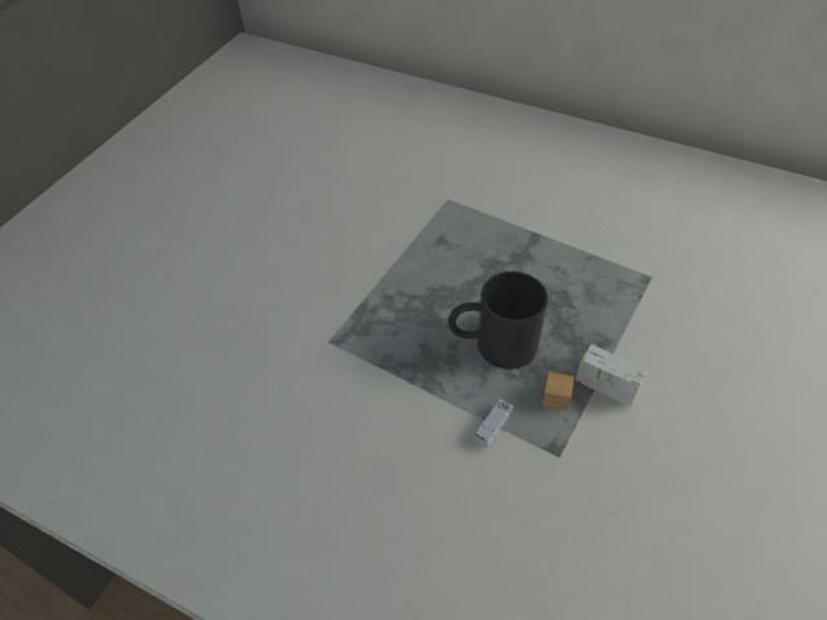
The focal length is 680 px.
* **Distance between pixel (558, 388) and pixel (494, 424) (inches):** 3.3 inches
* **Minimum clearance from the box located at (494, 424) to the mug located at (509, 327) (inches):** 2.0 inches
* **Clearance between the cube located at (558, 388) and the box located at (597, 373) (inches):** 0.6 inches
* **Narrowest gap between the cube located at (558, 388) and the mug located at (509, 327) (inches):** 1.4 inches
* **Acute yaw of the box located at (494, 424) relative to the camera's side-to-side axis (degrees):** 56°
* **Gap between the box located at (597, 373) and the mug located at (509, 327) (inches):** 2.1 inches
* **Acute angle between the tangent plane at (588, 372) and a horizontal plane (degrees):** 89°
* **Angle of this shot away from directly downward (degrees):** 39°
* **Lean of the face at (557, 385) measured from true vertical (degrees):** 90°
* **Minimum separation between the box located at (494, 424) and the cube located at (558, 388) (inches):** 1.4 inches
